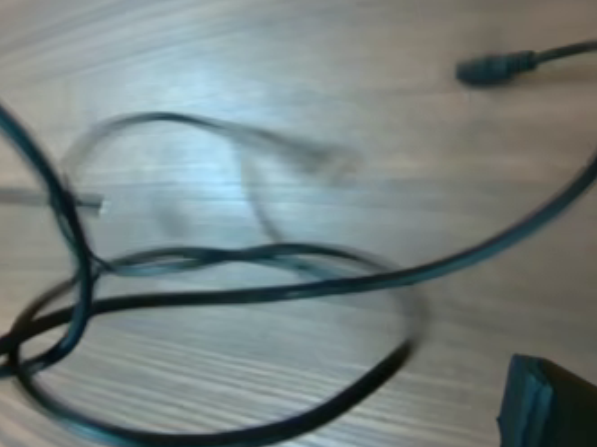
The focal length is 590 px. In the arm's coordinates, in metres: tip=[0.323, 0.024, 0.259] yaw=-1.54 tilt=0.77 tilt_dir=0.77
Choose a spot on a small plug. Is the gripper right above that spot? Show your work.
Small plug: pixel (490, 70)
Spot straight below the gripper: (505, 281)
Offset right in the picture ≈ -0.003 m
Offset up in the picture ≈ 0.120 m
Picture right, in the arm's axes = (cos(yaw), sin(yaw)) = (cos(-1.54), sin(-1.54)) = (0.031, -1.000)
Picture up, in the arm's axes = (-sin(yaw), cos(yaw)) = (1.000, 0.031)
Move = offset right · picture right + offset up · picture up = -0.003 · (0.031, -1.000) + 0.120 · (1.000, 0.031) = (0.120, 0.007) m
New position = tip + move = (0.323, 0.024) + (0.120, 0.007) = (0.443, 0.031) m
Length of the move = √(0.120² + 0.007²) = 0.120 m
Lined up (within 0.02 m)? 0.120 ≥ 0.02, so no
